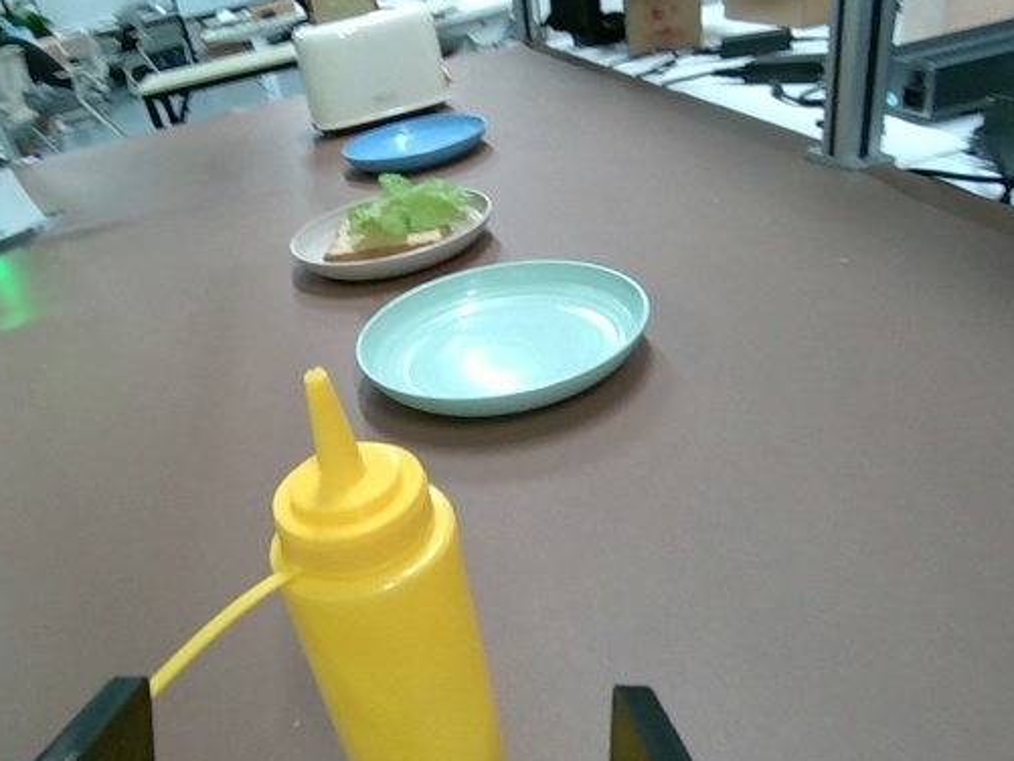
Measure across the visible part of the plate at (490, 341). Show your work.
Physical size ≈ 19.1 cm
Edges: (359, 359), (648, 318)
Apparent size = sqrt((648 - 359)^2 + (359 - 318)^2) = 292 px
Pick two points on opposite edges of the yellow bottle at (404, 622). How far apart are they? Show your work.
Physical size ≈ 4.3 cm
Edges: (308, 657), (470, 600)
Apparent size = sqrt((470 - 308)^2 + (657 - 600)^2) = 172 px
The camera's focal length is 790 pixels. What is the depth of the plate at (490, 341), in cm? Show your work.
Depth = focal length * physical size / apparent size = 790 * 19.1 / 292 = 51.7 cm
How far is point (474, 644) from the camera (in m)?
0.21
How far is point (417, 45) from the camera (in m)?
1.25
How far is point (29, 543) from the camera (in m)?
0.46
